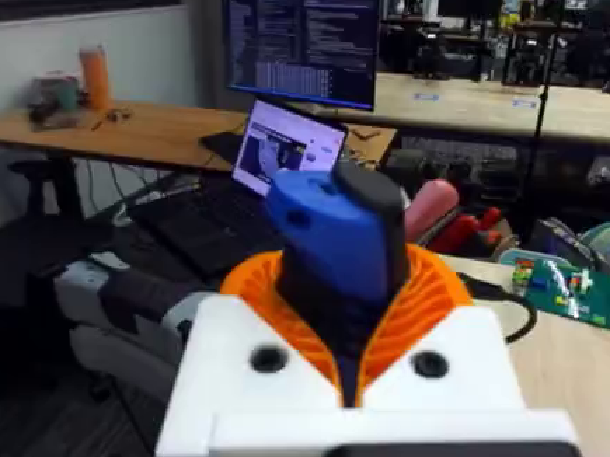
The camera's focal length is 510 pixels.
depth of point [326, 51] (m): 1.55
depth of point [139, 67] (m): 2.68
depth of point [94, 65] (m): 2.06
depth of point [133, 11] (m): 2.58
depth of point [191, 73] (m): 3.10
depth of point [429, 52] (m): 2.78
